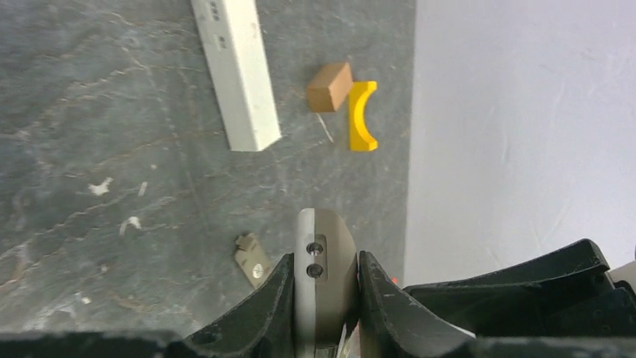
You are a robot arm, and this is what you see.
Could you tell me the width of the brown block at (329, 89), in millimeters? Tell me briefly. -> Measured across, the brown block at (329, 89) comes to 33 mm.
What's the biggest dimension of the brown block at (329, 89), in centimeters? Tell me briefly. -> The overall length of the brown block at (329, 89) works out to 6 cm.
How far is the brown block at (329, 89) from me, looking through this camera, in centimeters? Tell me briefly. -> The brown block at (329, 89) sits 33 cm from the camera.
